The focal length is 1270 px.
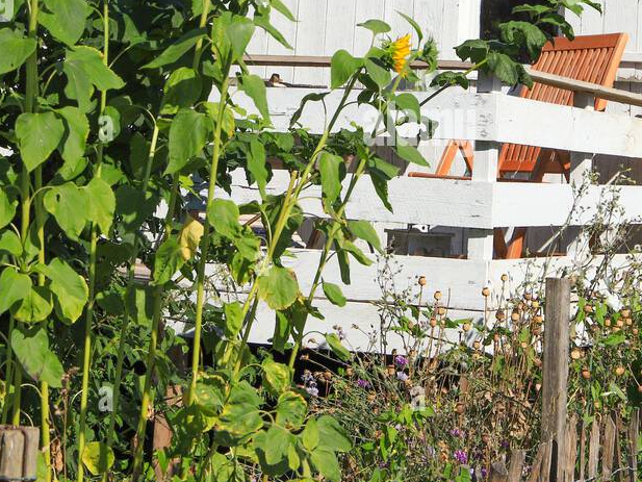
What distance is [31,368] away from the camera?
245 centimetres

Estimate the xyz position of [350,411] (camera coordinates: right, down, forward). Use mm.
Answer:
(108, 620, 4671)

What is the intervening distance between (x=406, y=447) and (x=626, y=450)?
2.63 feet

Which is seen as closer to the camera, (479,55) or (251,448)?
(251,448)

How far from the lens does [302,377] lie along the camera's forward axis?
677cm

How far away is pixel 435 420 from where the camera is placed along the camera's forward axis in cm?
444

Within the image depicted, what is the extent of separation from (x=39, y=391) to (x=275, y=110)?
3847mm

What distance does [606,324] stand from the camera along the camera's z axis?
16.3 feet

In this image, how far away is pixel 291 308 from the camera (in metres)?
2.95

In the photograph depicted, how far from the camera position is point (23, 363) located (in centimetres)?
246

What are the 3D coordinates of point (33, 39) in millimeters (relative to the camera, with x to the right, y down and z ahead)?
(-537, -380, 2420)

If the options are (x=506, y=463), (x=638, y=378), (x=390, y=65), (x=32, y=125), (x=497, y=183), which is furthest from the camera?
(x=497, y=183)

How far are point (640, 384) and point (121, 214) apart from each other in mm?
2731

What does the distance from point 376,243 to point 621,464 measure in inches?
78.6

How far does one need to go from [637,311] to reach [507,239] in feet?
7.82

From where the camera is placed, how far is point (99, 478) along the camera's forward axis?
3.46 meters

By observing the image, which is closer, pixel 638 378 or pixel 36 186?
pixel 36 186

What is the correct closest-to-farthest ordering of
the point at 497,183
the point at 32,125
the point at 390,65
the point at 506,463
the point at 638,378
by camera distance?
the point at 32,125 < the point at 390,65 < the point at 506,463 < the point at 638,378 < the point at 497,183

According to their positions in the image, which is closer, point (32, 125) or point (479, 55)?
point (32, 125)

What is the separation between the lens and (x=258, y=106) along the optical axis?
266cm

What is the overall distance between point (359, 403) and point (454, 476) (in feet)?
2.39

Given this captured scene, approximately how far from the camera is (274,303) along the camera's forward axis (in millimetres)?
2658

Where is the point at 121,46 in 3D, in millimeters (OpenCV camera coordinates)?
(-456, -446, 2940)
